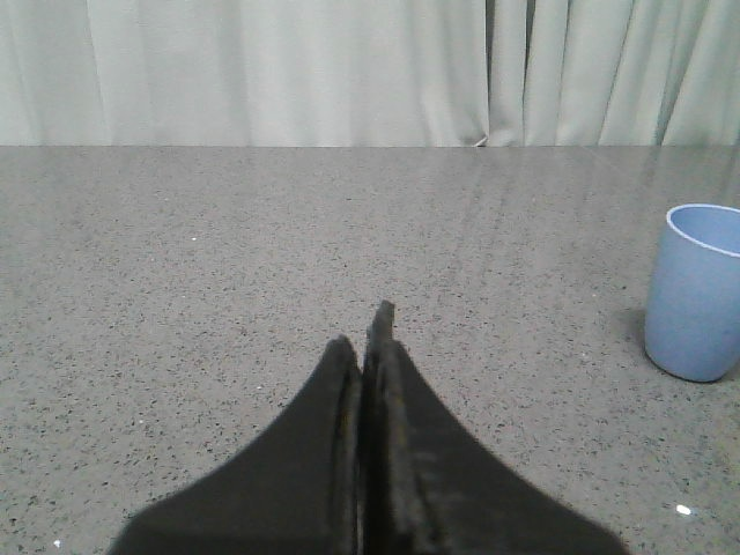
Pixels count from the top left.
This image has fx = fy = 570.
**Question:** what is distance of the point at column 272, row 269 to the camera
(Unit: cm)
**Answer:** 50.5

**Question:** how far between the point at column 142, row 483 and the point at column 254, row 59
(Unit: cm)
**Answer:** 58.2

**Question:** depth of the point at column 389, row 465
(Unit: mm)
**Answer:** 79

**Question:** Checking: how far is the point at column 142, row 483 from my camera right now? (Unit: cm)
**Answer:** 30.4

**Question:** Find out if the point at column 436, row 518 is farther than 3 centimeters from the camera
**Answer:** Yes

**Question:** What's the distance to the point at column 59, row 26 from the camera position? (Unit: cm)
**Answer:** 68.9

